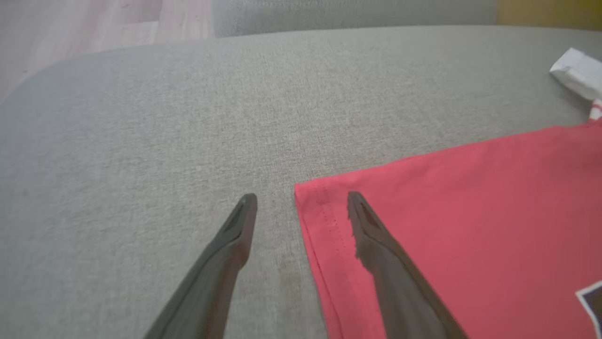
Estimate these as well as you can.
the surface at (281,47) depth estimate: 9.1 inches
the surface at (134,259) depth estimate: 5.1 inches
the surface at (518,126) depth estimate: 7.2 inches
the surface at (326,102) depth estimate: 7.4 inches
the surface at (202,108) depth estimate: 7.2 inches
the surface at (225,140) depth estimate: 6.6 inches
